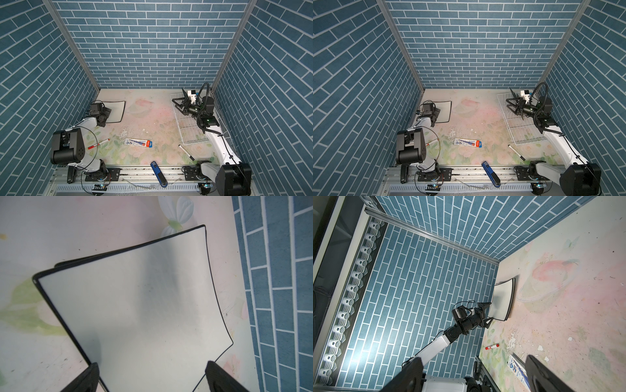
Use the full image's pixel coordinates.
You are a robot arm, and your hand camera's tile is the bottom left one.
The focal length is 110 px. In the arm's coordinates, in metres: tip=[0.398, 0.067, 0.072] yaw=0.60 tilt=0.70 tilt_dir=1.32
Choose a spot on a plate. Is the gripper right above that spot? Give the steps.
Plate: pixel (152, 297)
Going straight down, the gripper lands at: (130, 347)
Offset right in the image ≈ 0.033 m
Offset up in the image ≈ 0.056 m
Image right, in the arm's axes = (cos(yaw), sin(yaw)) = (cos(0.60), sin(0.60)) = (0.825, 0.565)
Image up, in the arm's axes = (-sin(yaw), cos(yaw)) = (-0.565, 0.825)
Move = offset right × image right + offset up × image up = 0.033 × (0.825, 0.565) + 0.056 × (-0.565, 0.825) = (-0.004, 0.065) m
New position = tip + move = (0.398, 0.067) + (-0.004, 0.065) = (0.394, 0.132) m
Distance to move = √((-0.004)² + 0.065²) = 0.065 m
Lined up (within 0.02 m)? 0.065 ≥ 0.02, so no
